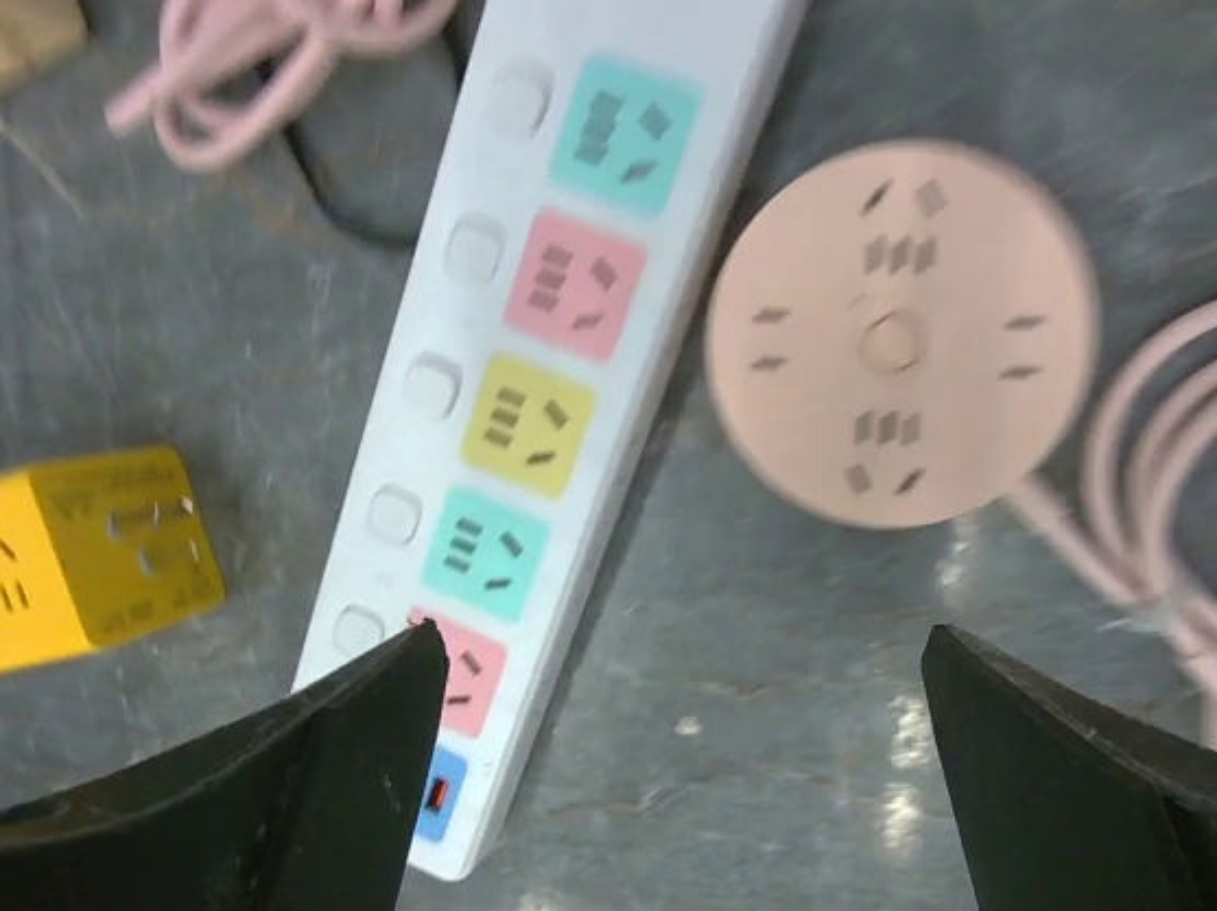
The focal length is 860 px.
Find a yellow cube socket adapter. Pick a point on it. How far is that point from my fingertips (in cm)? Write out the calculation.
Where the fingertips would meet: at (684, 645), depth ≈ 14.9 cm
Yellow cube socket adapter: at (103, 545), depth ≈ 26.8 cm
Ahead = object depth − fingertip depth = 26.8 − 14.9 = 11.9 cm
Right of the fingertips ≈ -18.5 cm
Down from the fingertips ≈ -1.5 cm
Straight-line distance = √(ahead² + right² + down²) = √(11.9² + (-18.5)² + (-1.5)²) = 22.0 cm
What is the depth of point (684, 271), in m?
0.233
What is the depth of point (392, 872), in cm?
12.4
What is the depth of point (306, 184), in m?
0.278
